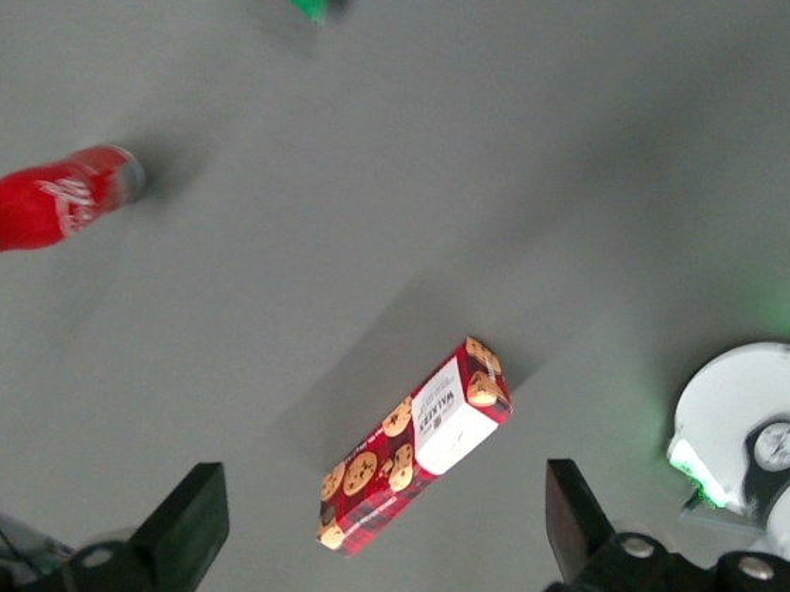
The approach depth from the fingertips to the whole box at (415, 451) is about 30.9 cm.
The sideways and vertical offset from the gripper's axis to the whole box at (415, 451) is 0.8 cm right and 15.0 cm down.
